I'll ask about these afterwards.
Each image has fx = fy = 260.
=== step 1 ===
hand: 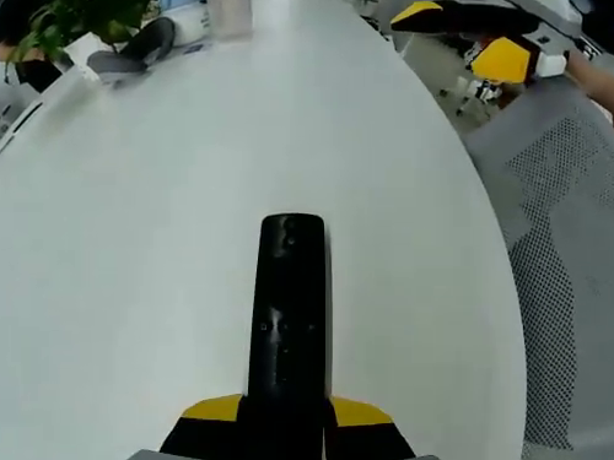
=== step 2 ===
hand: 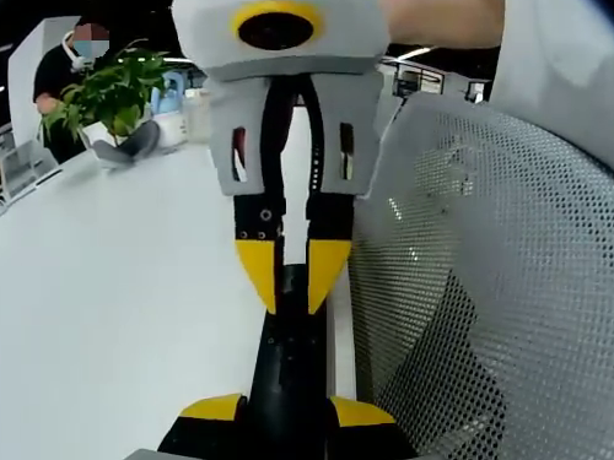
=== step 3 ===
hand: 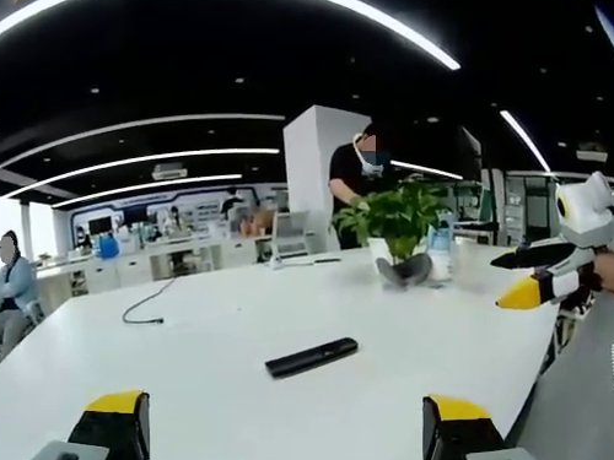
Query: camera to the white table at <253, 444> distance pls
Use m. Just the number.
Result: 0.194
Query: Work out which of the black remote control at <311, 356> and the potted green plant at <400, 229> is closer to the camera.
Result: black remote control
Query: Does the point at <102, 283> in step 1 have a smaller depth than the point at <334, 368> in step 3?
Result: yes
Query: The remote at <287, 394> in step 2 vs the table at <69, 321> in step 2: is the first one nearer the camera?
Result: yes
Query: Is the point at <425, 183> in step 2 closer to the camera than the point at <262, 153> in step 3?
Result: yes
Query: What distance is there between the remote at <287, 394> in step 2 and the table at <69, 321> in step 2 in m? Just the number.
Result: 0.192
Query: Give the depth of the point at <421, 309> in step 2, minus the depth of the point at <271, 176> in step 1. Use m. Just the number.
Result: -0.025
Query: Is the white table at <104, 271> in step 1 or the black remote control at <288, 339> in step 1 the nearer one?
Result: black remote control
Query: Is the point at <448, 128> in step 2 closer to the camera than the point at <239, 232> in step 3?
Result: yes
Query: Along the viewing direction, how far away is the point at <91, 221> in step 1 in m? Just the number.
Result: 0.165
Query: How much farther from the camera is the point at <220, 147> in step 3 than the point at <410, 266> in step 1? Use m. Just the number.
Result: 4.503
